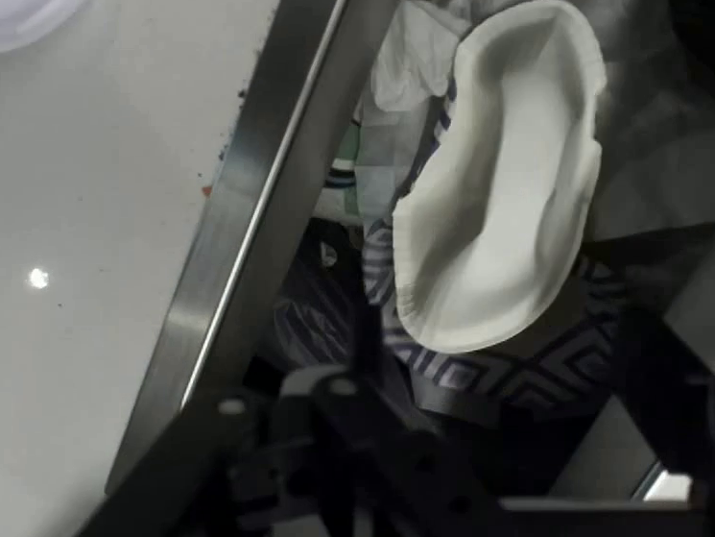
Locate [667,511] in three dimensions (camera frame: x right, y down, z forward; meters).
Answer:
(0.042, 0.033, 0.095)

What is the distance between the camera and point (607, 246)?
381 mm

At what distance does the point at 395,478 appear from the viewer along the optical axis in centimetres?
9.2

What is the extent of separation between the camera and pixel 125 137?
0.772ft

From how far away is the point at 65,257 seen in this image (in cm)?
25.4

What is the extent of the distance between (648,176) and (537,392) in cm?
15.4

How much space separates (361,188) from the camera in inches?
15.54

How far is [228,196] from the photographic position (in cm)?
23.1

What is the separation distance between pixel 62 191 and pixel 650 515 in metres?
0.217

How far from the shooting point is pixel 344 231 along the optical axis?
17.70 inches

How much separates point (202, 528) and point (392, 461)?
27 millimetres

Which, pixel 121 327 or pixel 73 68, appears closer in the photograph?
pixel 73 68

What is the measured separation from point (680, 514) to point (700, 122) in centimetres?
33.0

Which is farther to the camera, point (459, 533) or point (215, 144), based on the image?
point (215, 144)

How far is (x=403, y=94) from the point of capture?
37.4 centimetres

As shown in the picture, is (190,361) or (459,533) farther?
(190,361)

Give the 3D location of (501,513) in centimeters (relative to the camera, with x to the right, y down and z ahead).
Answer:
(1.8, 3.0, 8.6)

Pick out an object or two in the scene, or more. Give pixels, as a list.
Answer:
- white oblong paper dish (509, 185)
